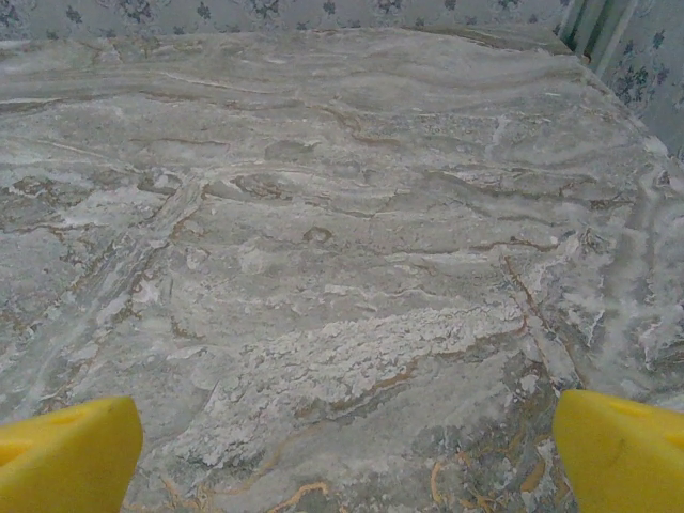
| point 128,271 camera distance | 0.20 meters |
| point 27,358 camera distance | 0.18 meters |
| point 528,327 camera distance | 0.19 meters |
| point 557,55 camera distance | 0.36 meters |
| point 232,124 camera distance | 0.29 meters |
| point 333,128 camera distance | 0.29 meters |
